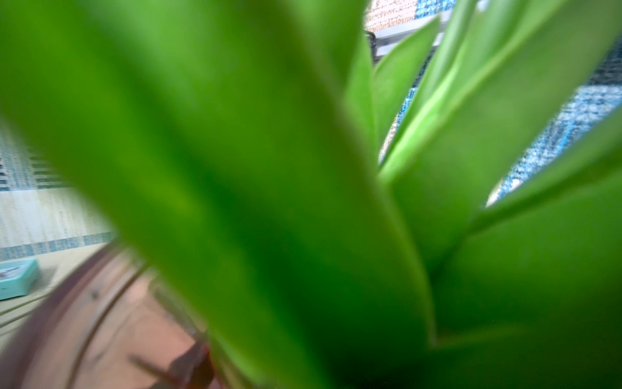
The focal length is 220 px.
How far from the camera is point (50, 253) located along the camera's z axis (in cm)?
42.5

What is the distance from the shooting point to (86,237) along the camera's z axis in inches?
20.08

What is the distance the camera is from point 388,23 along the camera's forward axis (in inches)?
11.98

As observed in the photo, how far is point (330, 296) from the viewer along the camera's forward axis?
0.202 feet

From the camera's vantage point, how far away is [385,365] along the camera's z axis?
0.066 m

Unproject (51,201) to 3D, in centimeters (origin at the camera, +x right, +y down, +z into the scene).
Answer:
(-54.4, 2.0, 46.4)

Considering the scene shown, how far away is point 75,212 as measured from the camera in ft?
1.617

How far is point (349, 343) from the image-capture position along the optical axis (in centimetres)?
6.9

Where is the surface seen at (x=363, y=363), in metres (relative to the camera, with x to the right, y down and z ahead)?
(0.016, 0.046, 0.062)

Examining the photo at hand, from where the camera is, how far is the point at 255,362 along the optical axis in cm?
6.3

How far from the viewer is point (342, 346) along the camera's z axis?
6.9cm
